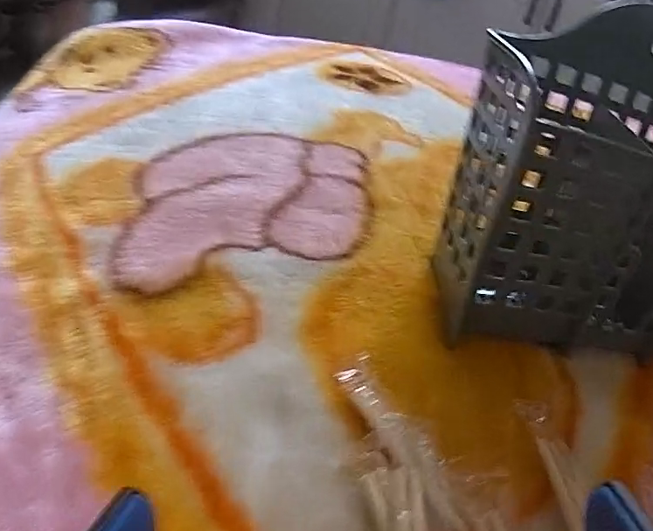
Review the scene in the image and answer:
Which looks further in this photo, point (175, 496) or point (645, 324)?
point (645, 324)

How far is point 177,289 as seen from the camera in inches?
9.08

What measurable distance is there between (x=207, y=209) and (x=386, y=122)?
0.610 feet

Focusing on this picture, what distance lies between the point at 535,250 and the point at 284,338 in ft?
0.353

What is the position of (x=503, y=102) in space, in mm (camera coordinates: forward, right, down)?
(195, 67, -65)

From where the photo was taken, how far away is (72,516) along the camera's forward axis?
0.144 metres

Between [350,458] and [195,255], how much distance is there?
0.408 ft

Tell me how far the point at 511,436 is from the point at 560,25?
1476 mm

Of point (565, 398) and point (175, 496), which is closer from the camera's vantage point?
point (175, 496)

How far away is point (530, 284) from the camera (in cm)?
21.5

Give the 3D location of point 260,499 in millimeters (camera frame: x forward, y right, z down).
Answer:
(160, -22, 74)

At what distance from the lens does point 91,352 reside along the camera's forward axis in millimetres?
197

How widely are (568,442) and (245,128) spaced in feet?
0.938

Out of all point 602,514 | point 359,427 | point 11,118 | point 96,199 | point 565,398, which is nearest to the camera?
point 602,514

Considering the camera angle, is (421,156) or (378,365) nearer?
(378,365)

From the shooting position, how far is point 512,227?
196 millimetres

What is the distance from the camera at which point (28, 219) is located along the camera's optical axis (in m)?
0.260

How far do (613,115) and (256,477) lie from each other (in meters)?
0.210

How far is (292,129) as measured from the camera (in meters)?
0.374

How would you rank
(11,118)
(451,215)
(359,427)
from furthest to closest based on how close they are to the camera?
(11,118) → (451,215) → (359,427)

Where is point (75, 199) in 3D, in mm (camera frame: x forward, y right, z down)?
(277, -139, -40)

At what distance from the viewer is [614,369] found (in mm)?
231

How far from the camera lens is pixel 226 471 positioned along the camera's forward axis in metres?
0.166
